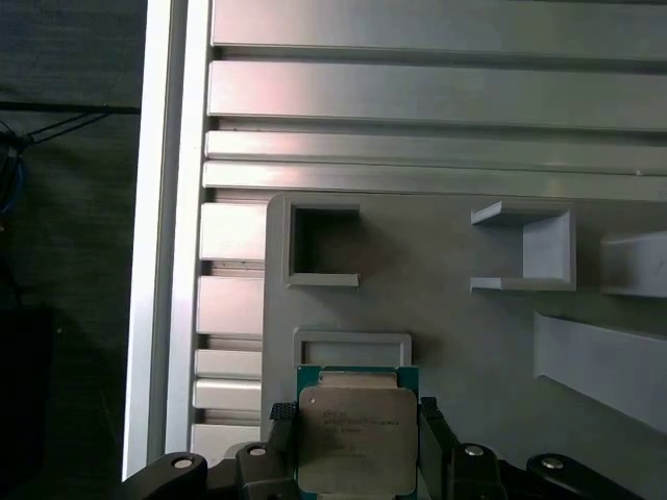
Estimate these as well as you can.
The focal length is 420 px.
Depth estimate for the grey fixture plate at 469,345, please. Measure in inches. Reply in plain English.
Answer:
It's about 8.4 inches away.
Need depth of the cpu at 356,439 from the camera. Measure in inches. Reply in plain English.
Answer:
That's 5.8 inches.
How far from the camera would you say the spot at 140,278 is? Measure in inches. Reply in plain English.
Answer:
About 8.8 inches.
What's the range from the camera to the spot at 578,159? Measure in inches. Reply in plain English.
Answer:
The depth is 8.8 inches.
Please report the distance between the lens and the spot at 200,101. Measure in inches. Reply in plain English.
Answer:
Its depth is about 9.0 inches.
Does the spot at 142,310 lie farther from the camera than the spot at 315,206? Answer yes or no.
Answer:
yes
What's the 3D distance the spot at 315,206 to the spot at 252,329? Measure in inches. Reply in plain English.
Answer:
That's roughly 3.2 inches.
